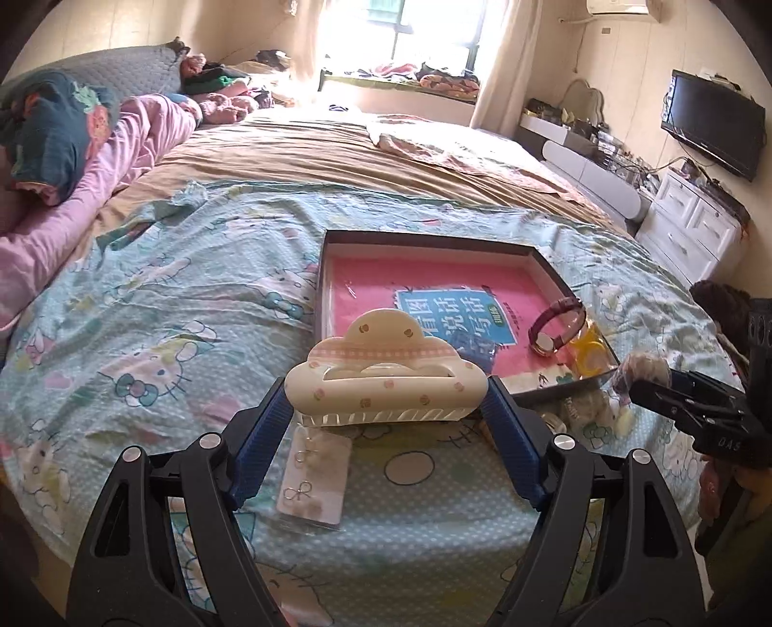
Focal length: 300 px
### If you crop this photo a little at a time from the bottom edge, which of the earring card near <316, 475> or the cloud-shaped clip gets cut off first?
The earring card

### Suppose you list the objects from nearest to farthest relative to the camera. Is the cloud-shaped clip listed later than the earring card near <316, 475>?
No

